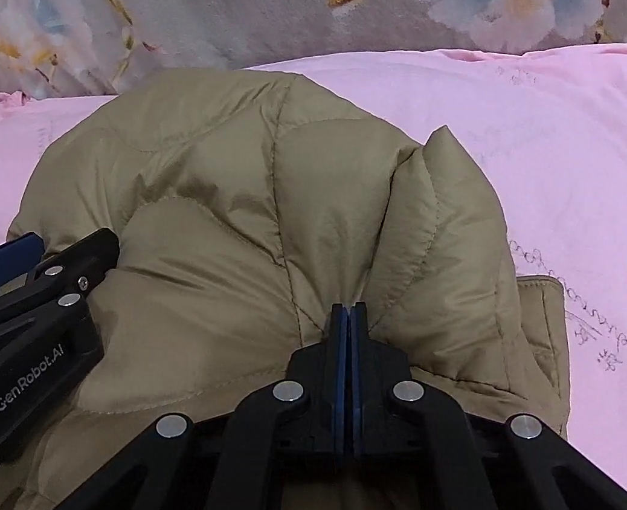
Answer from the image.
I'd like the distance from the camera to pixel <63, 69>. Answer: Looks like 419 millimetres.
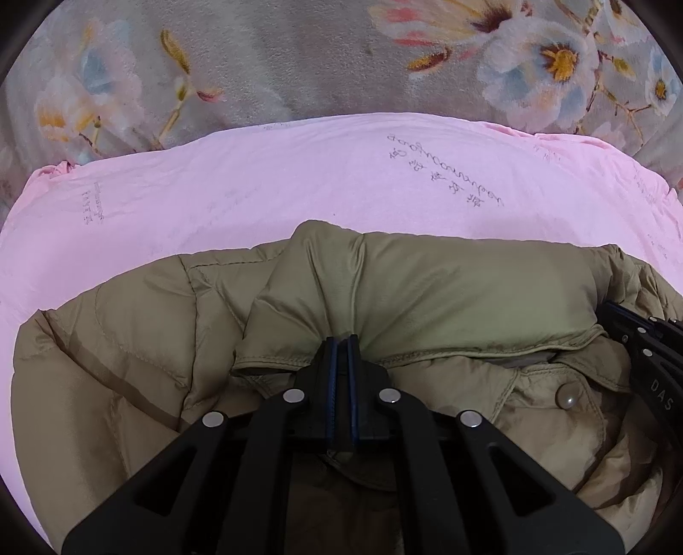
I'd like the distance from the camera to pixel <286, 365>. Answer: Looks like 95 millimetres.
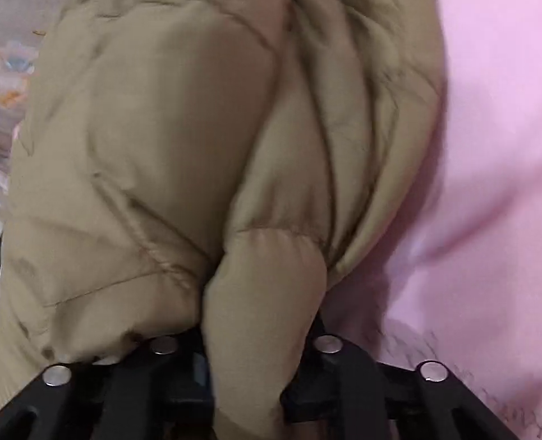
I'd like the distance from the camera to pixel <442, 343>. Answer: Looks like 96 millimetres.
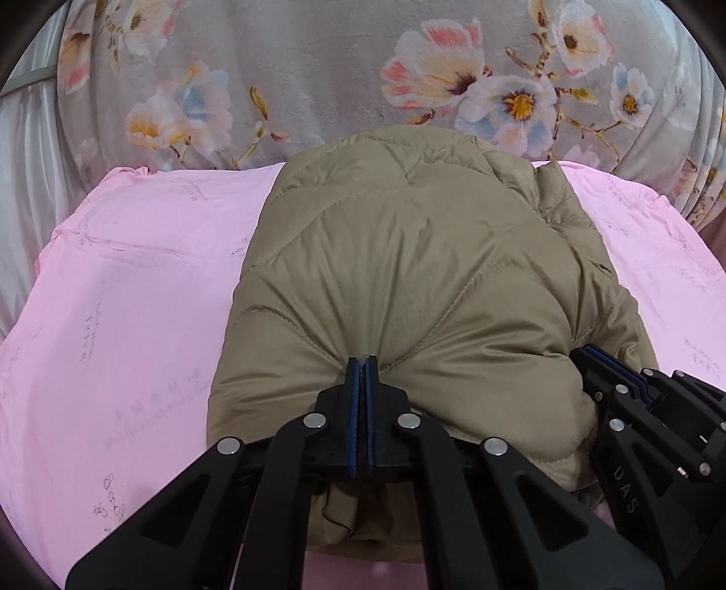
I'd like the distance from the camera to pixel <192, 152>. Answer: Looks like 429 millimetres.
